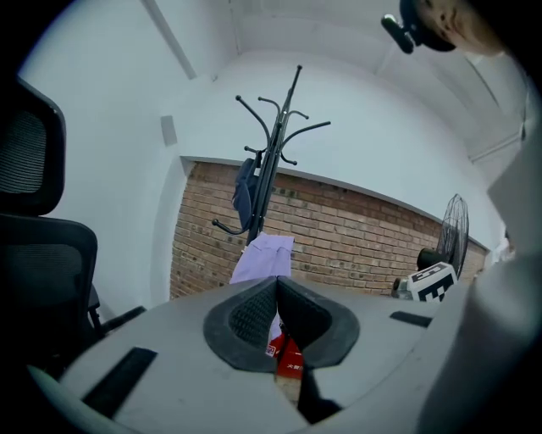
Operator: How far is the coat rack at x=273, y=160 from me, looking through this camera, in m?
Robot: 0.440 m, roughly.
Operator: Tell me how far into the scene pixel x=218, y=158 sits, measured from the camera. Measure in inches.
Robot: The camera is 30.6 in from pixel x=218, y=158.
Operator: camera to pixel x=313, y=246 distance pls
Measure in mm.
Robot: About 811 mm.
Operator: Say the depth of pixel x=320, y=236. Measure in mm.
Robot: The depth is 816 mm.
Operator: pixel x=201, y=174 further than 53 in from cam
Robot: no
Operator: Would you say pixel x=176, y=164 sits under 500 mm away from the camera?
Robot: no
